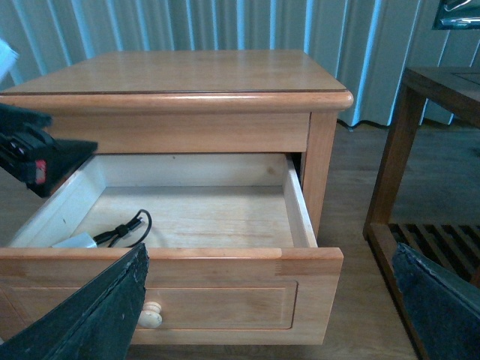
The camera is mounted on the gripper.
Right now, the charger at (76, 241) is 379 mm from the gripper tips.
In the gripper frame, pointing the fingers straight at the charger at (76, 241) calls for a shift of 230 mm to the left and 197 mm down.
